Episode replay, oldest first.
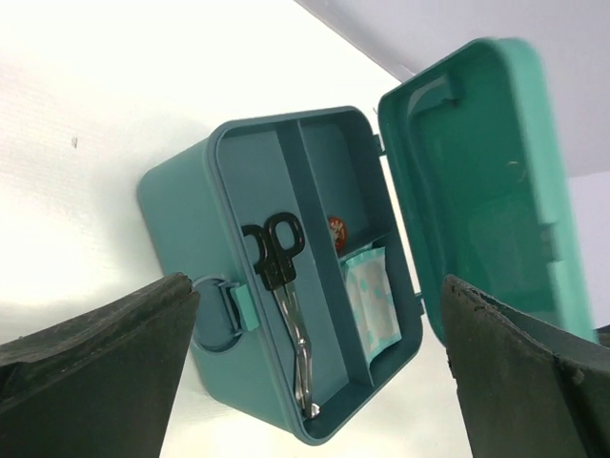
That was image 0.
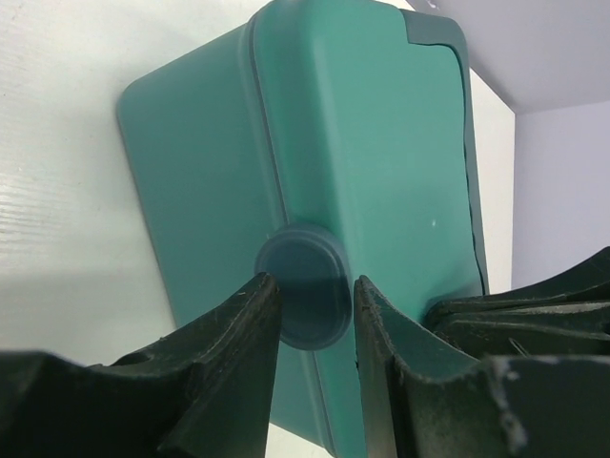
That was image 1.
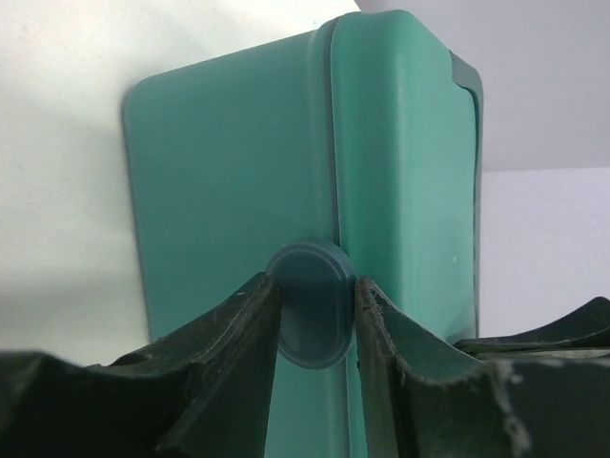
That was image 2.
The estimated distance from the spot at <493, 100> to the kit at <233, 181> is 61 cm.
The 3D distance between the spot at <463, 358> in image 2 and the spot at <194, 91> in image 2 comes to 16 cm.
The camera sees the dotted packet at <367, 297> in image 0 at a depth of 35 cm.
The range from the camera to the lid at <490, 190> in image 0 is 25 cm.
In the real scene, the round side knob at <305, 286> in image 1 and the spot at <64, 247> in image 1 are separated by 15 cm, point to point.
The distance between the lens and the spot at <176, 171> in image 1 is 21 cm.
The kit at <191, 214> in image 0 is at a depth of 27 cm.
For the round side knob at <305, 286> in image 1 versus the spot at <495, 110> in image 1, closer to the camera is the round side knob at <305, 286> in image 1.
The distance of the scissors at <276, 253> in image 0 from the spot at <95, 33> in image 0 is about 22 cm.
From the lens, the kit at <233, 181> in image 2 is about 18 cm away.
